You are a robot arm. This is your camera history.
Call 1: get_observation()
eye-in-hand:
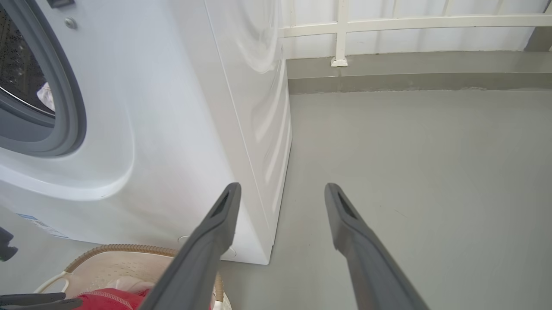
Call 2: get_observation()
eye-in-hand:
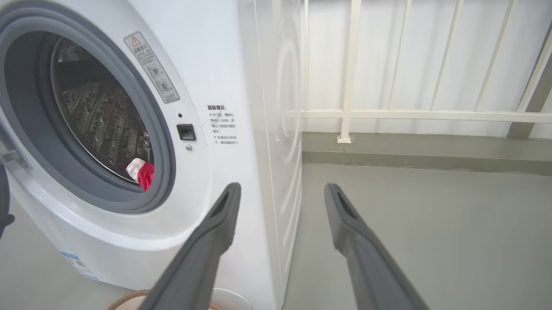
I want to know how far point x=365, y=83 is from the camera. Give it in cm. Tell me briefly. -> 101.9 cm, roughly.
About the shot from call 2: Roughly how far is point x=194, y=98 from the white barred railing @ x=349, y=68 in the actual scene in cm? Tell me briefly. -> Estimated: 89.7 cm.
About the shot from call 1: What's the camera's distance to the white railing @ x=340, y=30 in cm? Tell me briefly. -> 83.1 cm, roughly.
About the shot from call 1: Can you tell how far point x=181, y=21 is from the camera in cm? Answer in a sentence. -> Point x=181, y=21 sits about 13.3 cm away.
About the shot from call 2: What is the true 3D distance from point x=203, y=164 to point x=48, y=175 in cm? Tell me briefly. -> Best guess: 36.8 cm.
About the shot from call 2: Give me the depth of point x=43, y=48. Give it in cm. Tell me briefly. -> About 31.9 cm.
